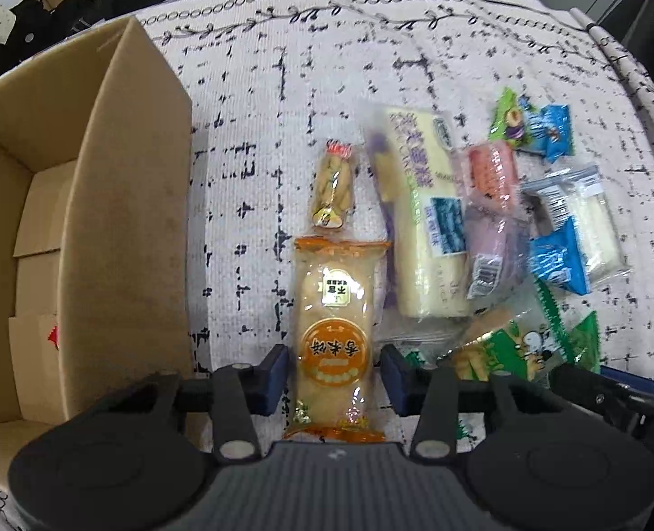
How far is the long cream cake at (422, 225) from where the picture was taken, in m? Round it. 0.15 m
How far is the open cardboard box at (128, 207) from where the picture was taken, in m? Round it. 0.11 m
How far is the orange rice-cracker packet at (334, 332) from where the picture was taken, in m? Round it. 0.15 m
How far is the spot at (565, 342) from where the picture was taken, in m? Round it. 0.14 m
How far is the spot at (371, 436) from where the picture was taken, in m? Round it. 0.13 m
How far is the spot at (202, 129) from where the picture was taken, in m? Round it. 0.20 m
